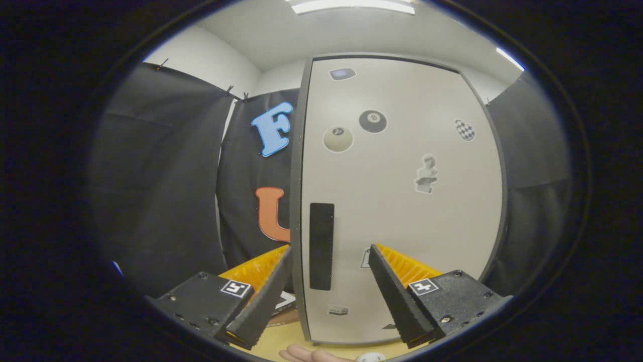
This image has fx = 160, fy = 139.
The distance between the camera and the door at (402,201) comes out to 203 millimetres.
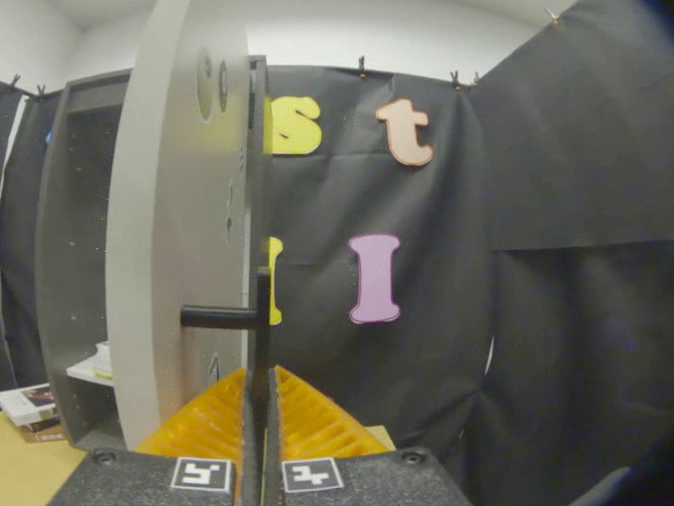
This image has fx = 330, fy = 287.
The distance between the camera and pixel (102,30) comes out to 1207 millimetres.
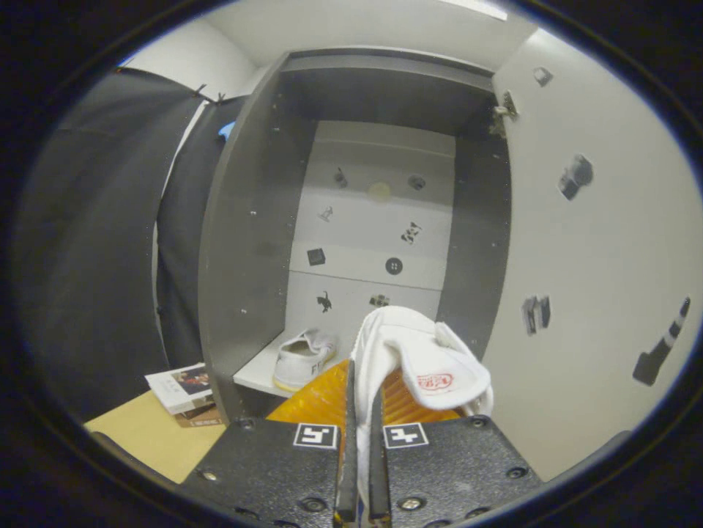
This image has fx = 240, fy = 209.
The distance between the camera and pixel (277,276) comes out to 474 millimetres.
